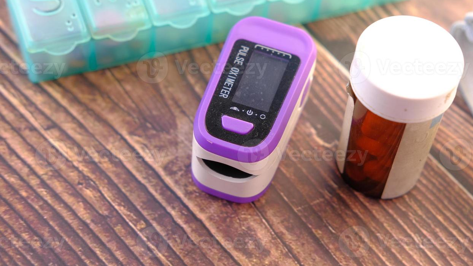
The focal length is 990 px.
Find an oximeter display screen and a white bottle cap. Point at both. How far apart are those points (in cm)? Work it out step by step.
Oximeter display screen: at (249, 93), depth ≈ 33.0 cm
White bottle cap: at (407, 69), depth ≈ 30.4 cm
Gap across the image ≈ 5.0 cm
Depth gap = 33.0 - 30.4 = 2.6 cm
Distance = sqrt(gap across the image^2 + depth gap^2) = sqrt(5.0^2 + 2.6^2) = 5.6 cm
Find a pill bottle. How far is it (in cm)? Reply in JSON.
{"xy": [397, 103], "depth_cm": 30.1}
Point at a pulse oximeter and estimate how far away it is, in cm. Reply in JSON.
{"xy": [251, 107], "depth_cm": 32.7}
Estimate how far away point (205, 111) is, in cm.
32.5
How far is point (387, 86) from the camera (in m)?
0.30
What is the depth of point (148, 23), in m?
0.36
